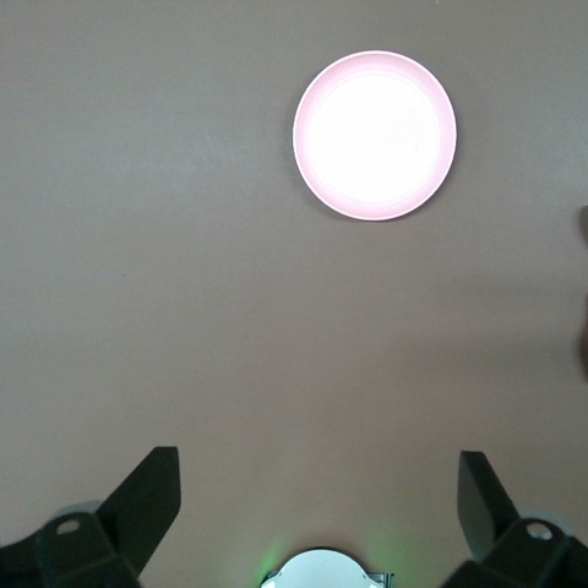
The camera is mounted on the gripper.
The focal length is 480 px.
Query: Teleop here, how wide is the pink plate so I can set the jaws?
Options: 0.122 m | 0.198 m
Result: 0.198 m
